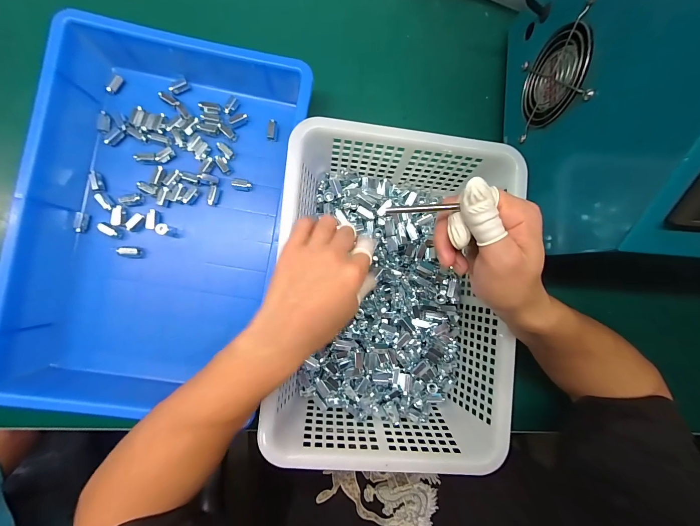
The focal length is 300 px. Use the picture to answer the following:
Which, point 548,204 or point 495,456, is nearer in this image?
point 495,456

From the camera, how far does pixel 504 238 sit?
19.7 cm

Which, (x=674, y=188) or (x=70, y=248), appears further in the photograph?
(x=70, y=248)

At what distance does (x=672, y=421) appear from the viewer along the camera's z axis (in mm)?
272

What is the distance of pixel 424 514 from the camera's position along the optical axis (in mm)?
255

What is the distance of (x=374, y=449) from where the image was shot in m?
0.282

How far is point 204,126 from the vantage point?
340 mm

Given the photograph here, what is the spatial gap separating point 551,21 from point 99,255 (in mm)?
537

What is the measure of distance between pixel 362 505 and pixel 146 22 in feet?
2.193

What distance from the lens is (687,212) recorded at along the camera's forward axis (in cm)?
19.2

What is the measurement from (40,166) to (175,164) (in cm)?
11.2

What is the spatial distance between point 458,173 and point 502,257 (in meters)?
0.167

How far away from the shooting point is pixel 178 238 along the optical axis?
1.116 ft

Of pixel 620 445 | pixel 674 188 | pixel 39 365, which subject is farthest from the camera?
pixel 39 365

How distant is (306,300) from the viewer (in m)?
0.231

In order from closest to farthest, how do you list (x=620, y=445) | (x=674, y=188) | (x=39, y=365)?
(x=674, y=188), (x=620, y=445), (x=39, y=365)

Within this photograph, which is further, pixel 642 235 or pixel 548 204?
pixel 548 204

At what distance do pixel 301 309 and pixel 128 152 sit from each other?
0.283 metres

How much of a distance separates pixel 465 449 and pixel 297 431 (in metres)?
0.166

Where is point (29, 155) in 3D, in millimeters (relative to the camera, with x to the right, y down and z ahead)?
(-293, -99, 271)

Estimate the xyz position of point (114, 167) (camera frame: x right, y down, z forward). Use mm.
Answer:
(-262, -106, 330)

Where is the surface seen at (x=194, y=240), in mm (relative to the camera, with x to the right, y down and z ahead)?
(-181, -26, 344)

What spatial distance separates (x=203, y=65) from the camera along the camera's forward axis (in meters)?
0.338
